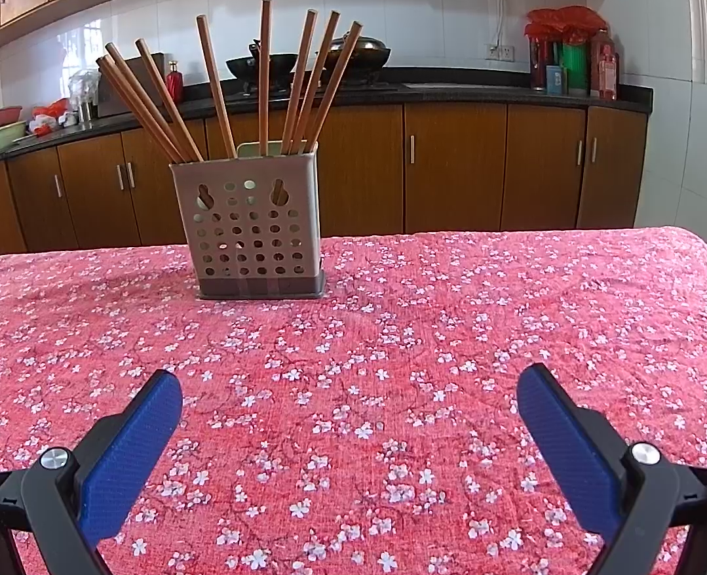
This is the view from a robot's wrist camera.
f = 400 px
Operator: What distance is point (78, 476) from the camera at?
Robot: Close to 2.4 in.
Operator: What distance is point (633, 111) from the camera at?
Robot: Close to 53.6 in.
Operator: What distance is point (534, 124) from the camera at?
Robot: Close to 55.7 in.
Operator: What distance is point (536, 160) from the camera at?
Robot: Close to 58.7 in.
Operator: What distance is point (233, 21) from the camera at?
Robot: Close to 65.1 in.
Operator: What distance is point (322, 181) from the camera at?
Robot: Close to 59.9 in.
